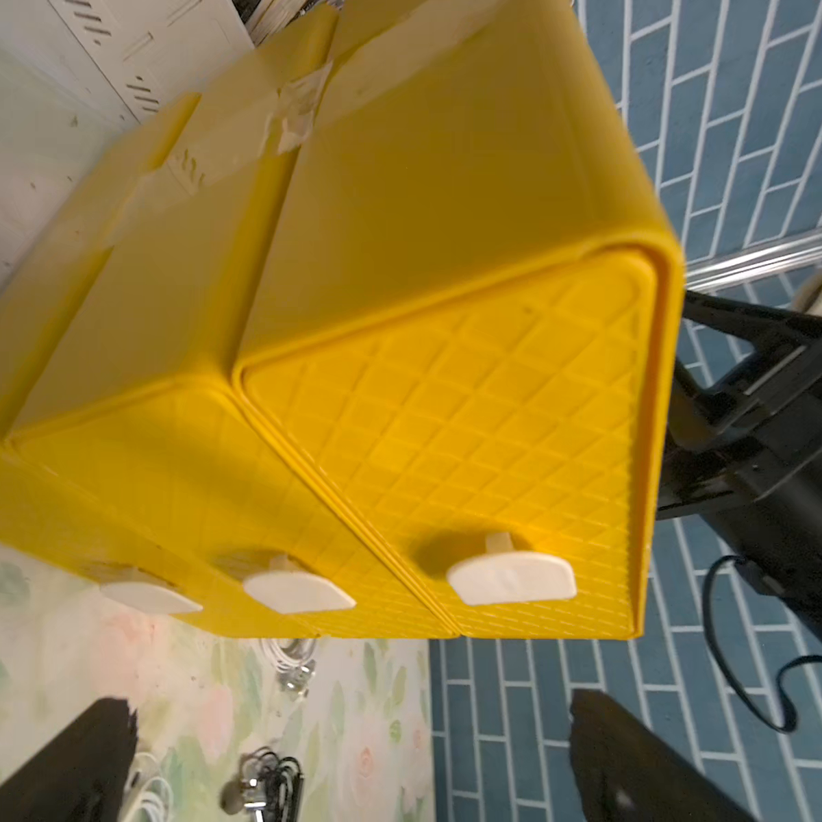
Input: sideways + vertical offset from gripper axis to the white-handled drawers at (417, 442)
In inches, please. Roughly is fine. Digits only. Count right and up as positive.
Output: 1, 2
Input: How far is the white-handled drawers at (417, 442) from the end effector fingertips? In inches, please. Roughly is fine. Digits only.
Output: 2
